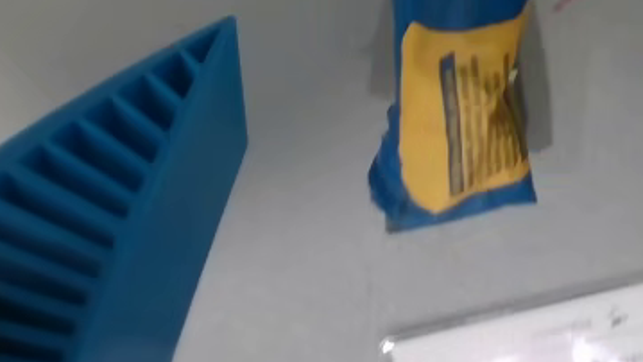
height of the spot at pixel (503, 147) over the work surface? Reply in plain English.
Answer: The spot at pixel (503, 147) is 1.1 inches above the work surface.
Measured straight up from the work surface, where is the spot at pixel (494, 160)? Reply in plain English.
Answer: The spot at pixel (494, 160) is 1.1 inches above the work surface.
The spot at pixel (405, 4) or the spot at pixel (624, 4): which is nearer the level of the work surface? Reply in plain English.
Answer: The one that's lower is the spot at pixel (624, 4).
